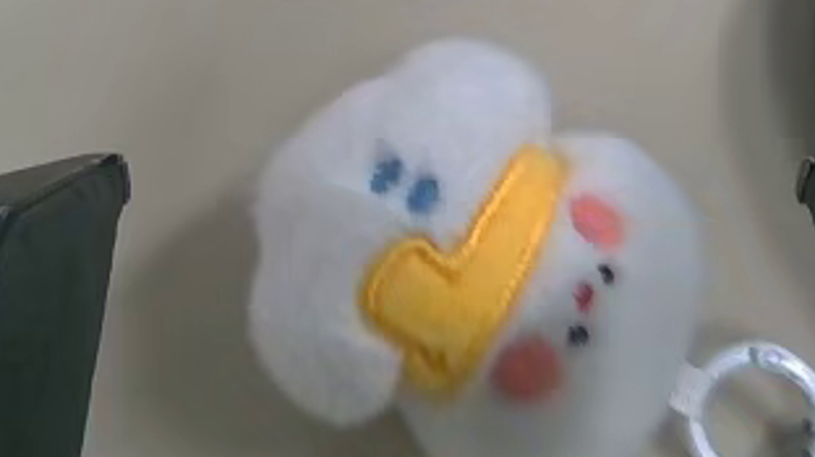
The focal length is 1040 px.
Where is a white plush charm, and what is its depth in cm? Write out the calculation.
Position in the image: (484, 272)
Opposite edges: (269, 162), (677, 369)
Apparent span = √((677 - 269)² + (369 - 162)²) = 458 px
Real span ≈ 6.3 cm
Distance = focal length × real span / apparent span = 1040 × 6.3 / 458 = 14.3 cm
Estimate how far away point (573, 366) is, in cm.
13.4
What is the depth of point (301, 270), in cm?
13.6
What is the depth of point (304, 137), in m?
0.147
